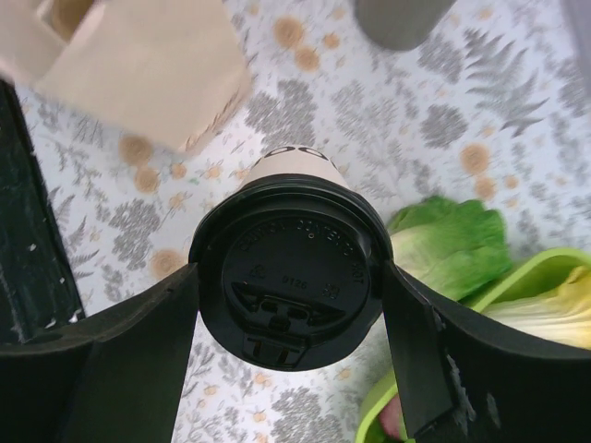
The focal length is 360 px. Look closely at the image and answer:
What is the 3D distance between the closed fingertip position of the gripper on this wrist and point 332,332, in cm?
3.3

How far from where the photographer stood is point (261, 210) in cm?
13.5

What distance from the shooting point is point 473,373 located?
0.236ft

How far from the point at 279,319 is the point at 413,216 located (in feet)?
1.024

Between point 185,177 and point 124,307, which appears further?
point 185,177

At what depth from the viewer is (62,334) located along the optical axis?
0.078m

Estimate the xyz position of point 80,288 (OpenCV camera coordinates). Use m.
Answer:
(-0.257, 0.075, 0.430)

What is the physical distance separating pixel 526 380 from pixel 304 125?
1.396 ft

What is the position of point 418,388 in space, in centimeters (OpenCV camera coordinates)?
(3.5, 4.7, 10.4)

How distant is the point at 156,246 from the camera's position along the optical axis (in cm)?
43.8

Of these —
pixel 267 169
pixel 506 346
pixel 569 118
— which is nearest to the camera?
pixel 506 346

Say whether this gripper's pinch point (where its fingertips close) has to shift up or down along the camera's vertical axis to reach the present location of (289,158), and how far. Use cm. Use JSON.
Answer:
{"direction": "up", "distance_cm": 5.5}

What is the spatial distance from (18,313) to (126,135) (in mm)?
247

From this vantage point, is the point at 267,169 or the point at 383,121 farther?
the point at 383,121

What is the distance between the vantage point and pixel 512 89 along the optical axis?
474 mm

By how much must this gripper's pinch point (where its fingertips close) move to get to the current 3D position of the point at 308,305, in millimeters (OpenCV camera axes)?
(7, 14, 3)

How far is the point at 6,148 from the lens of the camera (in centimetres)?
42.9

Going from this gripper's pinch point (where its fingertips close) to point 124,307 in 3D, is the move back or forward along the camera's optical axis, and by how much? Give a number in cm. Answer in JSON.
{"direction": "back", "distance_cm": 5.3}

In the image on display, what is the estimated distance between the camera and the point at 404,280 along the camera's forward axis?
0.400 feet

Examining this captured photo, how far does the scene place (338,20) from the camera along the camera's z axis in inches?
18.02

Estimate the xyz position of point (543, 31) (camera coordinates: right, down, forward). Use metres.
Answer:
(0.330, -0.258, 0.478)

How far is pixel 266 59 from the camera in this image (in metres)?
0.450

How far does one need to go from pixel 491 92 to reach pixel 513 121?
0.157ft

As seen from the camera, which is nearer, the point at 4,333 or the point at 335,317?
the point at 335,317

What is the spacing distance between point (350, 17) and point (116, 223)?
388 mm

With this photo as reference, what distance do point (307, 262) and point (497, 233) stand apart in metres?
0.315

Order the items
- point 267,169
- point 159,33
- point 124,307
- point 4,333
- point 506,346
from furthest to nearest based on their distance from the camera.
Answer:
1. point 4,333
2. point 159,33
3. point 267,169
4. point 124,307
5. point 506,346
